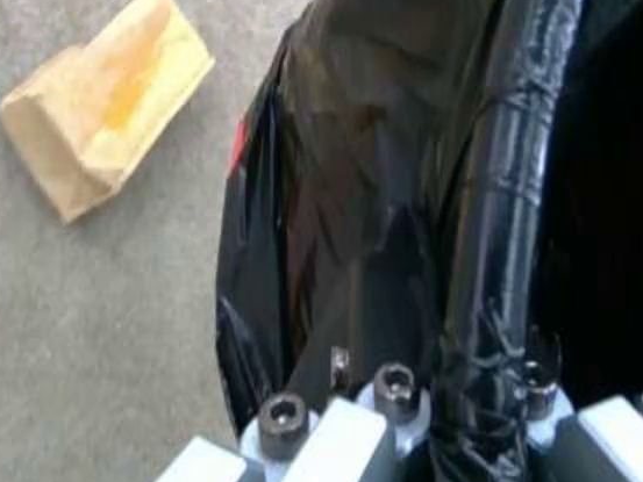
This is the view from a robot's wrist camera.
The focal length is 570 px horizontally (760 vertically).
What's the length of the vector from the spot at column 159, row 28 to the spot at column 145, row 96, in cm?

5.2 cm

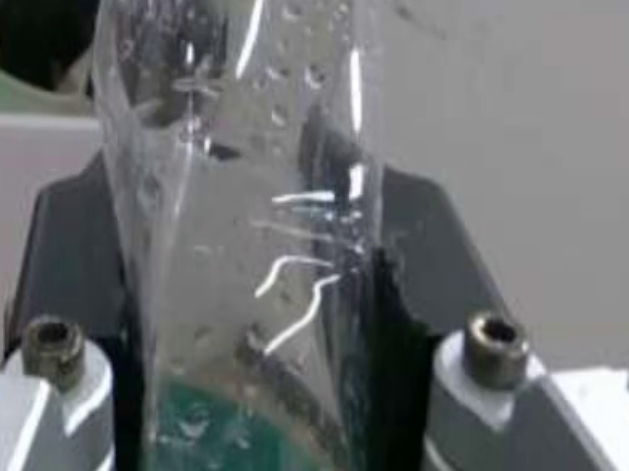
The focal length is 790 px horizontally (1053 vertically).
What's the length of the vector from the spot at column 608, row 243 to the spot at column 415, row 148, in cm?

34.3 cm

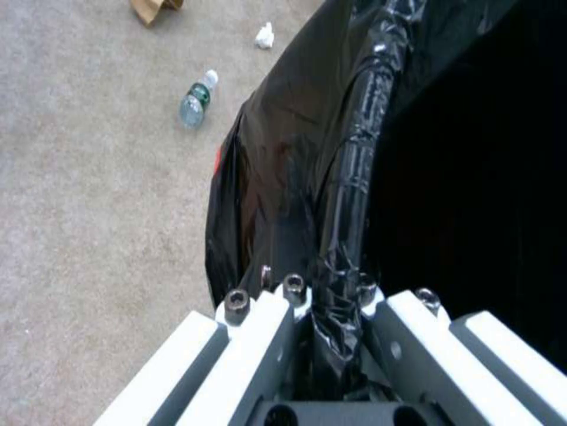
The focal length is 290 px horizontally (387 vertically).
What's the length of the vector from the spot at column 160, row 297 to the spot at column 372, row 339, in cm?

51.4 cm

